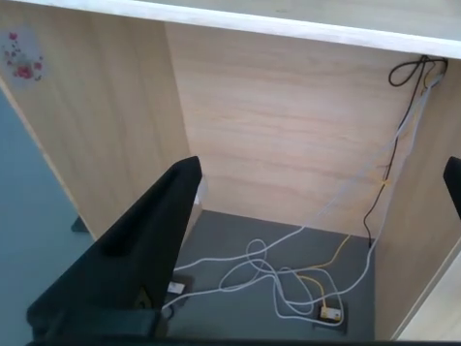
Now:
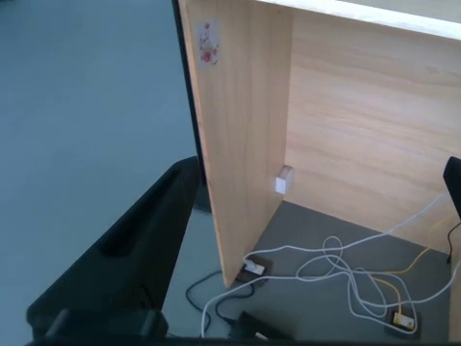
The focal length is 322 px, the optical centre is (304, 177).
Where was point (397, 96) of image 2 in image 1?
[286, 90]
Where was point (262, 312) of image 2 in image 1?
[184, 332]
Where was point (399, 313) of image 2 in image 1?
[324, 307]
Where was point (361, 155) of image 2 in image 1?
[267, 154]
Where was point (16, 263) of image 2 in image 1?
out of view
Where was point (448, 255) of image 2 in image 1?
[369, 239]
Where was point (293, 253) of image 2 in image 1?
[215, 264]
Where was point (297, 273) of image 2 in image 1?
[220, 285]
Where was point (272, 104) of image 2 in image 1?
[156, 113]
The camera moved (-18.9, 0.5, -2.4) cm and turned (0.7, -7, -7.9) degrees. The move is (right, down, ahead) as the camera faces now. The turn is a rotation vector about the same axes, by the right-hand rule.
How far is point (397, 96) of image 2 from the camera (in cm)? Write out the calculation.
Same point in image 1: (286, 90)
Lens distortion: small
With the camera's turn undone = (286, 90) rotated by (-0.7, 7, 7.9) degrees = (337, 95)
Disparity in x = 337 − 397 = -60 px
Pixels from centre = 337 − 304 = 33 px
Depth = (focal length × move right − pixels from centre × move ahead) ÷ disparity = (322 × (-18.9) − 33 × (-2.4)) ÷ (-60) = (-6085.8 − (-79.2)) ÷ (-60) = -6006.6 ÷ (-60) = 100.1 cm
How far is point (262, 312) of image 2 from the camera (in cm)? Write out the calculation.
Same point in image 1: (184, 332)
Lens distortion: small
With the camera's turn undone = (184, 332) rotated by (-0.7, 7, 7.9) degrees = (207, 316)
Disparity in x = 207 − 262 = -55 px
Pixels from centre = 207 − 304 = -97 px
Depth = (focal length × move right − pixels from centre × move ahead) ÷ disparity = (322 × (-18.9) − (-97) × (-2.4)) ÷ (-55) = (-6085.8 − 232.8) ÷ (-55) = -6318.6 ÷ (-55) = 114.9 cm
